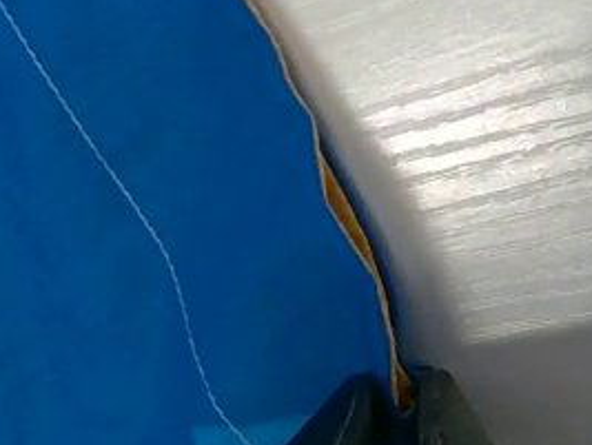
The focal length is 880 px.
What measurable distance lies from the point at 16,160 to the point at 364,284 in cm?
7.9

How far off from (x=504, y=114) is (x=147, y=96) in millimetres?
67

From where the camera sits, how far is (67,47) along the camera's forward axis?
17.4 cm

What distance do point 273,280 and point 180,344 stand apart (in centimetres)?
2.6

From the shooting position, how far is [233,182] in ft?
0.52

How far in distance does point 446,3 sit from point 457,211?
3.3 centimetres

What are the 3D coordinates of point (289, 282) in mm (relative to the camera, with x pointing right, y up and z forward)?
(-1, -11, 157)

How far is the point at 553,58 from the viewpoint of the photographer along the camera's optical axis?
5.10 inches

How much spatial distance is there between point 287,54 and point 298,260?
35 millimetres

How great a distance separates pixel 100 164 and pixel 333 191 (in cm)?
5.0

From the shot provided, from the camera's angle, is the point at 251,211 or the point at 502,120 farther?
the point at 251,211

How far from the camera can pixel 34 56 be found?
0.18m

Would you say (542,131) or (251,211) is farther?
(251,211)

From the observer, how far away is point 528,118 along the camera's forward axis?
132mm

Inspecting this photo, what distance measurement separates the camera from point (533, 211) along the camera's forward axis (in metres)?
0.13

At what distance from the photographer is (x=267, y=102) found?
0.15 m

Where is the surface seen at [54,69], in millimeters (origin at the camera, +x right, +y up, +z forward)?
(-45, 29, 177)

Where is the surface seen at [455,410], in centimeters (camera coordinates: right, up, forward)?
(2.2, -2.6, 11.9)

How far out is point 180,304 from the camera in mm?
169

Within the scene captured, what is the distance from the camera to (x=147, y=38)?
0.542 feet
